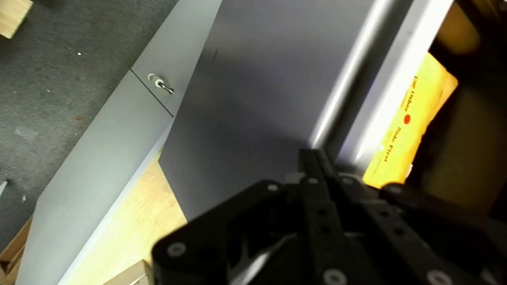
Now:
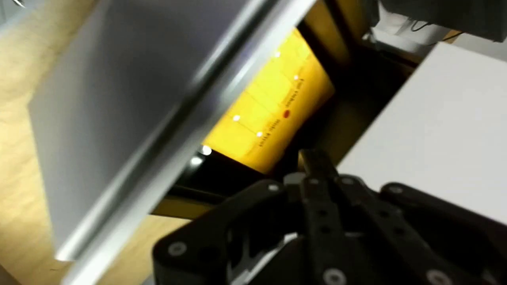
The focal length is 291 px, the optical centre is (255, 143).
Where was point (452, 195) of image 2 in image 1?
out of view
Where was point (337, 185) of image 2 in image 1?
on the gripper
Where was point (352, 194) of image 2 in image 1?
on the gripper
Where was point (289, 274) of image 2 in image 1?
on the gripper
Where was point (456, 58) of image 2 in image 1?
out of view
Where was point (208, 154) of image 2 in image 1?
hidden
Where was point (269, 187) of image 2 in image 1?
on the gripper
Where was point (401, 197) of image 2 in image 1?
on the gripper
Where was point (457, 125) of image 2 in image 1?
out of view
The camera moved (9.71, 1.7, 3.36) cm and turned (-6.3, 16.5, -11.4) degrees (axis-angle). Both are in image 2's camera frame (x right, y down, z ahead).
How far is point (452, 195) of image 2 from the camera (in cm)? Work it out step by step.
In image 1: out of view, so can't triangulate
Estimated depth ~ 29.3 cm
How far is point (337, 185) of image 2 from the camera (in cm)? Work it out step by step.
In image 1: it moves with the camera, so can't triangulate
Estimated depth ~ 12.2 cm
